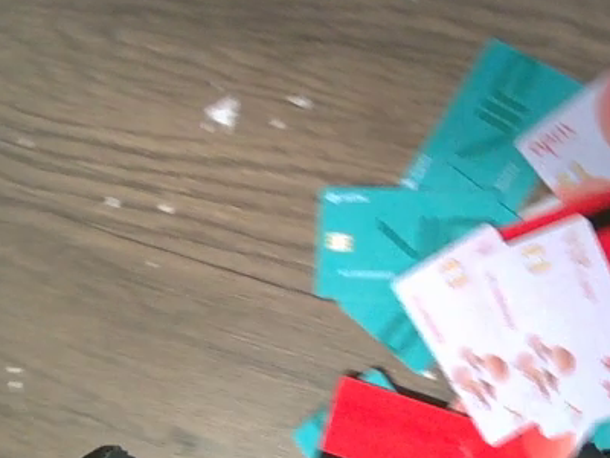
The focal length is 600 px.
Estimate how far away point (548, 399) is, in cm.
26.1
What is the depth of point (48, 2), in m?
0.34
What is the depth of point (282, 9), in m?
0.31
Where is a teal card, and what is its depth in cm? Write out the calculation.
Location: (508, 90)
Edge pixels: (464, 190), (530, 58)
Size in the image = sqrt((530 - 464)^2 + (190 - 58)^2) = 148 px
True size: about 6.9 cm
Depth = focal length * true size / size in the image = 600 * 6.9 / 148 = 28.0 cm
